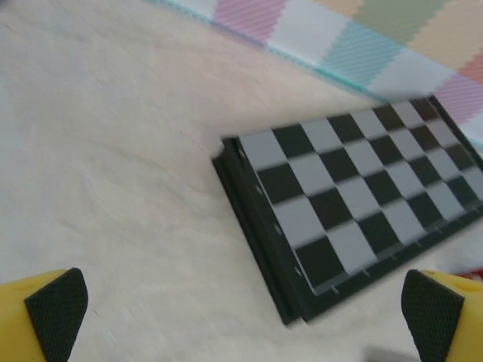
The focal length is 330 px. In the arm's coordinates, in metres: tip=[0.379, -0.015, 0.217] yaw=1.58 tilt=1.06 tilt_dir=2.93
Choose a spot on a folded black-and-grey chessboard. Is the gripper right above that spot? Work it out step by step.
Folded black-and-grey chessboard: pixel (353, 205)
Where the gripper would land: (152, 339)
Gap right in the image ≈ 0.178 m
Gap up in the image ≈ 0.120 m
Image right, in the arm's axes = (cos(yaw), sin(yaw)) = (cos(1.58), sin(1.58)) = (-0.009, 1.000)
Image up, in the arm's axes = (-sin(yaw), cos(yaw)) = (-1.000, -0.009)
Move = gap right * image right + gap up * image up = 0.178 * (-0.009, 1.000) + 0.120 * (-1.000, -0.009) = (-0.122, 0.177) m
Target = tip + move = (0.379, -0.015) + (-0.122, 0.177) = (0.257, 0.162) m
Distance to move = sqrt((-0.122)^2 + 0.177^2) = 0.215 m
Lined up (within 0.02 m)? 0.215 >= 0.02, so no
